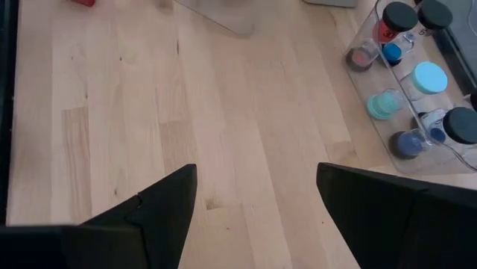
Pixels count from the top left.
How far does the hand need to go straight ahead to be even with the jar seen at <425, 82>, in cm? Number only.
20.8

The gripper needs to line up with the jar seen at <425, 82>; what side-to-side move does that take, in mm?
right: 223

